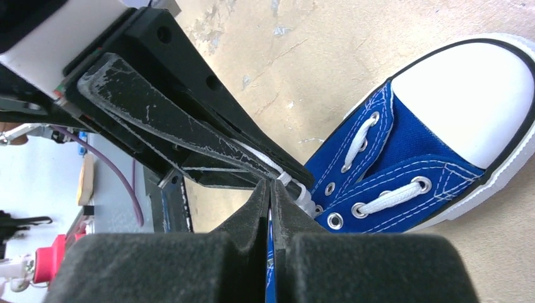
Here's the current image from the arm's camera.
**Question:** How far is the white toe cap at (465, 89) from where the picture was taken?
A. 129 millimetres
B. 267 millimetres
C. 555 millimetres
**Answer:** A

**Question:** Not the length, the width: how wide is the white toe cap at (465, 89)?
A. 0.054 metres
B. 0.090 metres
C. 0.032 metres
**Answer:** A

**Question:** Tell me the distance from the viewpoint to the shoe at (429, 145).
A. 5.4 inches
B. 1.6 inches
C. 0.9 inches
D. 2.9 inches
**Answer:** A

